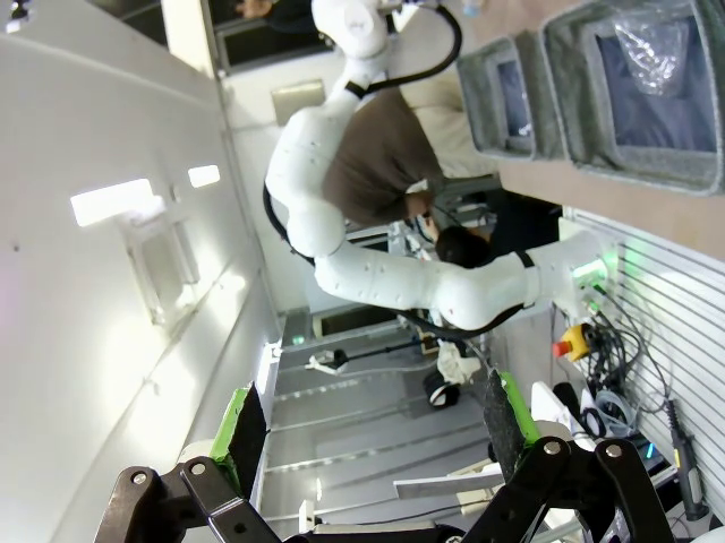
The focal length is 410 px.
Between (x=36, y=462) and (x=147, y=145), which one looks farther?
(x=147, y=145)

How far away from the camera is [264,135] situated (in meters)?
5.823

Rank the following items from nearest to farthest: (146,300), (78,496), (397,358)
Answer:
1. (78,496)
2. (146,300)
3. (397,358)

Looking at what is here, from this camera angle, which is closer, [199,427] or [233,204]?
[199,427]

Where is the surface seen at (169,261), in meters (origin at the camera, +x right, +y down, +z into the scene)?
(-1.526, -0.165, 3.046)

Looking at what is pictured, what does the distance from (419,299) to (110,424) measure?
1.947 meters

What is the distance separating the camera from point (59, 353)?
5.253 ft

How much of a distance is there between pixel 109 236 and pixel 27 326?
98.9 centimetres

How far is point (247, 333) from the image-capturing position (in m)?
4.754

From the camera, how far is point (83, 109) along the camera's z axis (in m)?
2.058

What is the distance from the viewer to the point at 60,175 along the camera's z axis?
1801 mm

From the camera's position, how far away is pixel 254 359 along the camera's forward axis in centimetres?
471.7

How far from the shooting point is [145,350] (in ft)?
7.976

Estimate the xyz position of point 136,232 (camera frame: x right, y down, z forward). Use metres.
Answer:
(-1.581, -0.353, 2.601)

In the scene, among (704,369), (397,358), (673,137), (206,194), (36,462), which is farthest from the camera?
(397,358)

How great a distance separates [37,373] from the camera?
1.413 metres

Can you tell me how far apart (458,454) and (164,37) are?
267.64 inches

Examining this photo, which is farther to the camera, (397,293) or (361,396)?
(361,396)

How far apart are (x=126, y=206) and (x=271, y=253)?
3.742 metres

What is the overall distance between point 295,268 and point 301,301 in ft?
1.746

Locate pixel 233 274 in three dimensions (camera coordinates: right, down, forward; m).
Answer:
(-1.506, -0.098, 4.728)

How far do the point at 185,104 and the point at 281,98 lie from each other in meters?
1.978

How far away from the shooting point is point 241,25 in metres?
5.326
